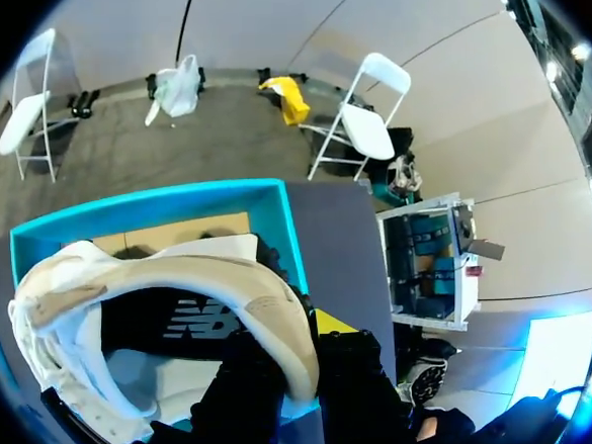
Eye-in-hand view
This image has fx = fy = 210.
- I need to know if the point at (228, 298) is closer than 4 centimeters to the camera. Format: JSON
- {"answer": false}
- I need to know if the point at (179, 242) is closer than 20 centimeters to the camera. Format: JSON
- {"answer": false}
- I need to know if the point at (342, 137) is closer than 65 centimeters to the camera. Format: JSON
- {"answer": false}
